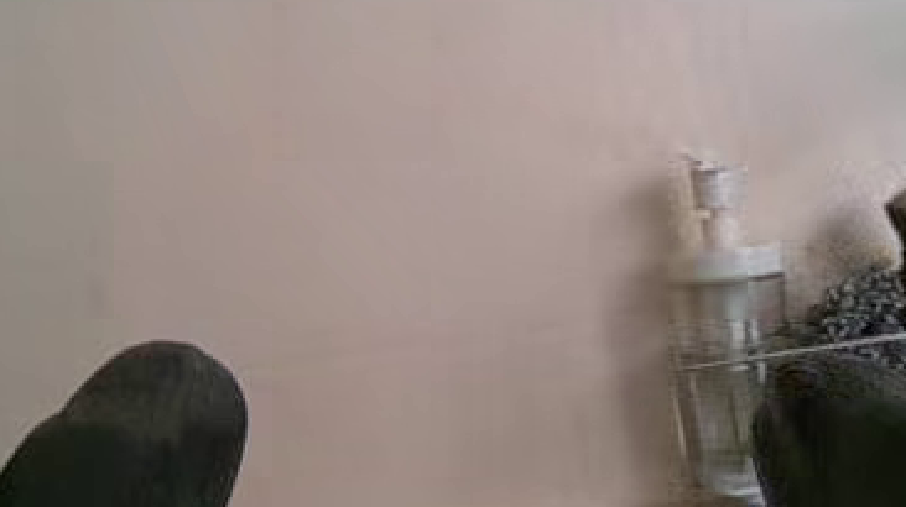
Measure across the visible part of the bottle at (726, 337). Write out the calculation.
Real span ≈ 15.6 cm
Opposite edges: (726, 169), (726, 493)
Span in the image = 493 − 169 = 324 px
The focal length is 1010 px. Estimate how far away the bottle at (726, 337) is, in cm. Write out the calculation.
Depth = focal length × real span / span in the image = 1010 × 15.6 / 324 = 48.6 cm
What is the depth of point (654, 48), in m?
0.54
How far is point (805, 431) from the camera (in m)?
0.10
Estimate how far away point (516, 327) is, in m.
0.55
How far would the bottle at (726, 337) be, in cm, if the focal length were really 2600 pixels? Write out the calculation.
Depth = focal length × real span / span in the image = 2600 × 15.6 / 324 = 125.2 cm
